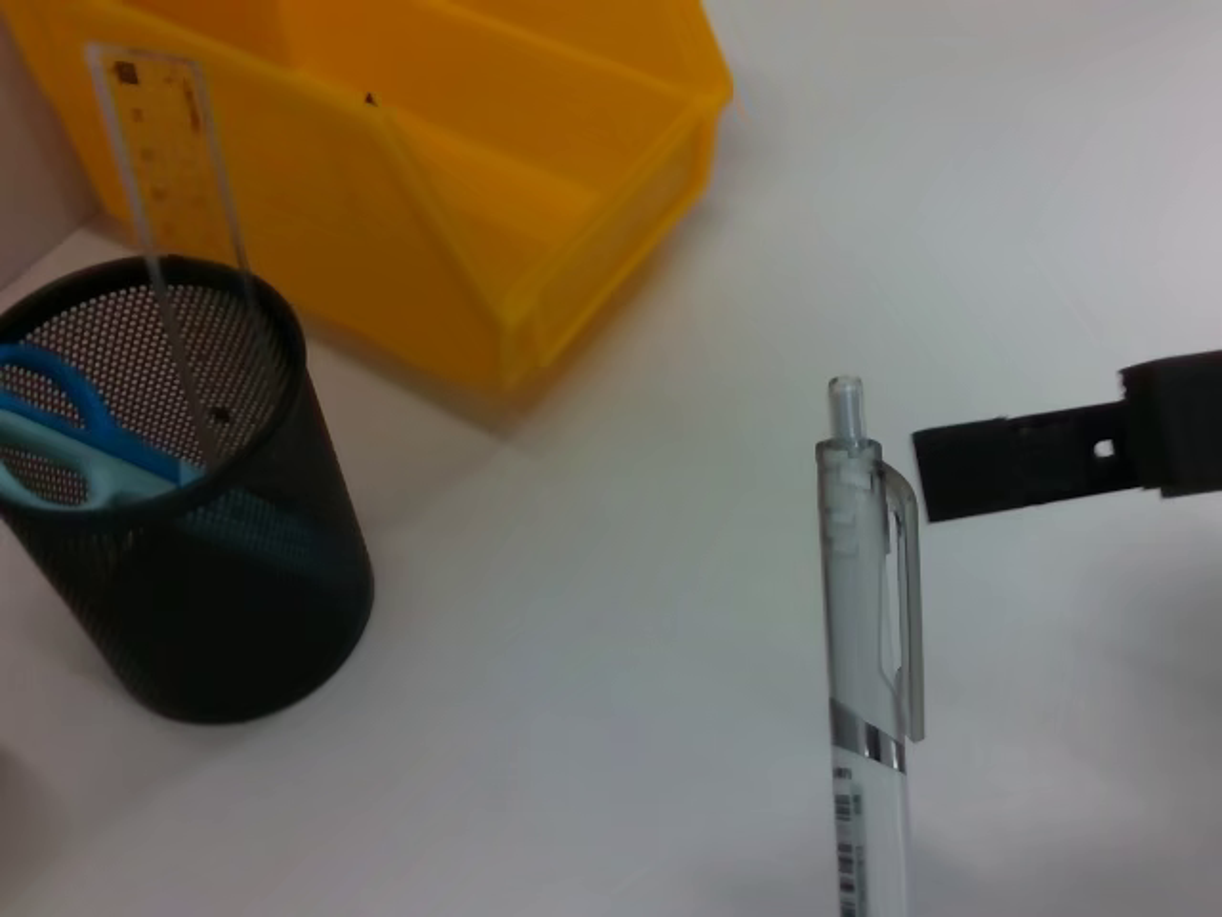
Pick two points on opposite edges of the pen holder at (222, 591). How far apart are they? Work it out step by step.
Actual size ≈ 12.6 cm
Edge pixels: (104, 266), (238, 720)
Size in the image = √((238 − 104)² + (720 − 266)²) = 473 px
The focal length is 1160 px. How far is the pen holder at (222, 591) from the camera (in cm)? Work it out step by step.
Depth = focal length × actual size / size in the image = 1160 × 12.6 / 473 = 30.9 cm
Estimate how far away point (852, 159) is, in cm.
47.1
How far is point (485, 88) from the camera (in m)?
0.45
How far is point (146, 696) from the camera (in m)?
0.32
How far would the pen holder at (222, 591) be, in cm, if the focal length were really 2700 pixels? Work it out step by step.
Depth = focal length × actual size / size in the image = 2700 × 12.6 / 473 = 71.9 cm
